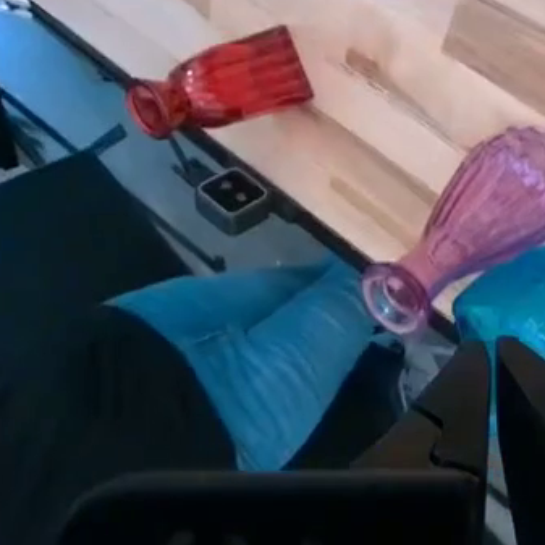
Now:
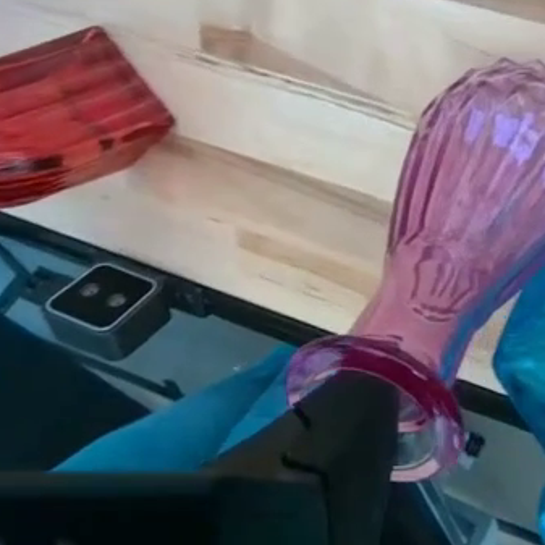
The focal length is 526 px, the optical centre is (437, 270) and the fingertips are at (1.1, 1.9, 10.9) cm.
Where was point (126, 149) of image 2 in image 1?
[279, 108]
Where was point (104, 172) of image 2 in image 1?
[259, 115]
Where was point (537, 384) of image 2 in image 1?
[477, 325]
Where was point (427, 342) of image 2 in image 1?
[428, 278]
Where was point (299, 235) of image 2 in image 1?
[371, 192]
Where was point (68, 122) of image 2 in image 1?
[254, 89]
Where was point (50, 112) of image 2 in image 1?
[247, 82]
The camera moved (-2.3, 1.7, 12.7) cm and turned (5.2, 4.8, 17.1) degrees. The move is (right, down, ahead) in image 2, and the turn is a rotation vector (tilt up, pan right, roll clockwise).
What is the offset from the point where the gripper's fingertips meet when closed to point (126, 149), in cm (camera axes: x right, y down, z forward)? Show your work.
In image 1: (279, 108)
Lens distortion: small
Without the rotation = (279, 108) rotated by (-5.2, -4.8, -17.1) degrees = (199, 214)
Shift in x = 199 - 126 = 73 px
Pixels from centre = 199 - 437 = -238 px
Depth = (focal length * move right - pixels from centre * move ahead) / shift = (526 * (-2.3) - (-238) * 12.7) / 73 = (-1209.8 - (-3022.6)) / 73 = 1812.8 / 73 = 24.8 cm
Right of the camera: about -14.8 cm
Down from the camera: about -5.8 cm
Offset = (right, down, depth) - fingertips = (-14.8, -5.8, 24.8) - (1.1, 1.9, 10.9) = (-15.9, -7.7, 13.9) cm
Between the fingers? no
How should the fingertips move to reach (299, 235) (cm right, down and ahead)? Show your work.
In image 1: (371, 192)
Lens distortion: small
Without the rotation = (371, 192) rotated by (-5.2, -4.8, -17.1) degrees = (314, 268)
Shift in y = 268 - 235 = 33 px
Pixels from centre = 268 - 270 = -2 px
Depth = (focal length * move down - pixels from centre * move ahead) / shift = (526 * 1.7 - (-2) * 12.7) / 33 = (894.2 - (-25.4)) / 33 = 919.6 / 33 = 27.9 cm
Right of the camera = (x - centre x) * depth / focal length = (299 - 437) * 27.9 / 526 = -7.3 cm
Down from the camera = (y - centre y) * depth / focal length = (235 - 270) * 27.9 / 526 = -1.9 cm
Offset = (right, down, depth) - fingertips = (-7.3, -1.9, 27.9) - (1.1, 1.9, 10.9) = (-8.4, -3.8, 17.0) cm
Between the fingers? no
